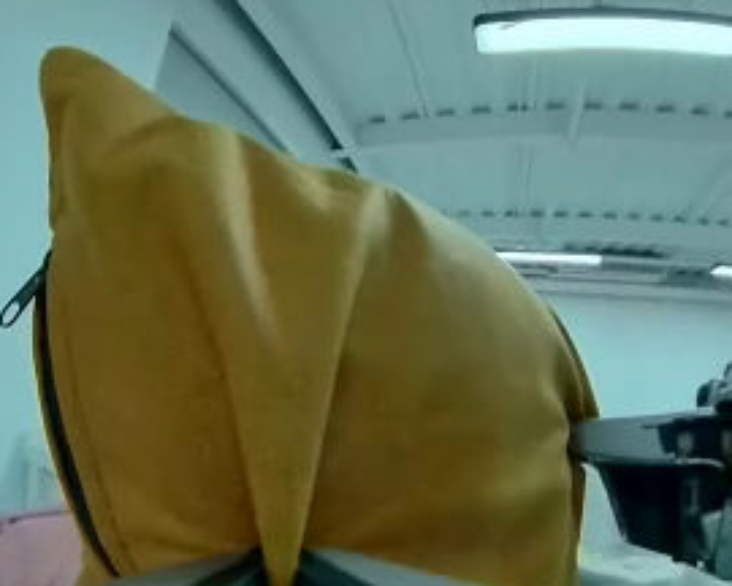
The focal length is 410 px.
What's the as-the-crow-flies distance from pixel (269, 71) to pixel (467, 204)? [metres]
approx 2.598 m
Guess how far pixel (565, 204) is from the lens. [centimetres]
Somewhere near 399.9 cm.
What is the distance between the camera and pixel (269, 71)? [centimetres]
Pixel (269, 71) sits about 220.1 cm away.
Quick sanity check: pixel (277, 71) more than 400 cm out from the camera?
no
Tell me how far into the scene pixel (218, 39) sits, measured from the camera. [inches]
About 69.6 in.
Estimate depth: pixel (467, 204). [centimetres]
Looks like 425.2 cm.
